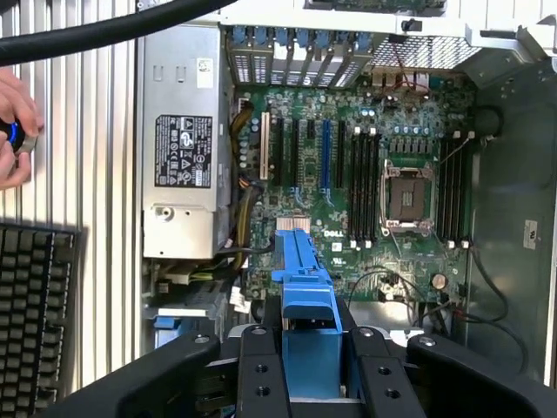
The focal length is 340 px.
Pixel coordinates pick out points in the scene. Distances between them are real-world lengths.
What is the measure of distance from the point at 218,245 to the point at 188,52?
180 millimetres

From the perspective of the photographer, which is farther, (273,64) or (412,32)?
(273,64)

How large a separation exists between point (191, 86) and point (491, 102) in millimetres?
378

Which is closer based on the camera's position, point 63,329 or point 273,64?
point 273,64

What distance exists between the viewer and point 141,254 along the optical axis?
12.18 inches

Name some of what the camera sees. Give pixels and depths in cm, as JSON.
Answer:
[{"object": "green circuit board", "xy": [345, 192], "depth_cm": 46.6}]

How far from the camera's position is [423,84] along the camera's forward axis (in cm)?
43.4

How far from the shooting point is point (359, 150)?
460mm

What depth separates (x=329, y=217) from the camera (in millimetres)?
468

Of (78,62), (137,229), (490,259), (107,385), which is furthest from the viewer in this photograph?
(78,62)

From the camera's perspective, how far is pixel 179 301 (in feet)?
1.14

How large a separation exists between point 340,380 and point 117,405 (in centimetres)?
7.1

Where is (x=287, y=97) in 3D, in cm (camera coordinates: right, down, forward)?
(1.3, -15.4, 45.6)

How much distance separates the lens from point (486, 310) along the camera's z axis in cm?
43.7

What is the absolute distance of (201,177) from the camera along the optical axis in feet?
1.01

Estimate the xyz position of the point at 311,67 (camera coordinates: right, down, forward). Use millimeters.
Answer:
(37, -165, 388)

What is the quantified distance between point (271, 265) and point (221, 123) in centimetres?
21.5

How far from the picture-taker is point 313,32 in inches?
12.90
